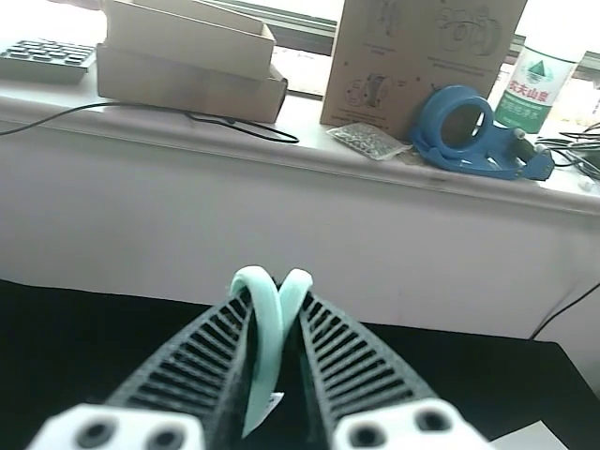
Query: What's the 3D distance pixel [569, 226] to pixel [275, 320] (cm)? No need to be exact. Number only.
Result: 55
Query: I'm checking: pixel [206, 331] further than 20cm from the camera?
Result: No.
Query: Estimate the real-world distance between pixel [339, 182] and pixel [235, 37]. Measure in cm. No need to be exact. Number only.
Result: 19
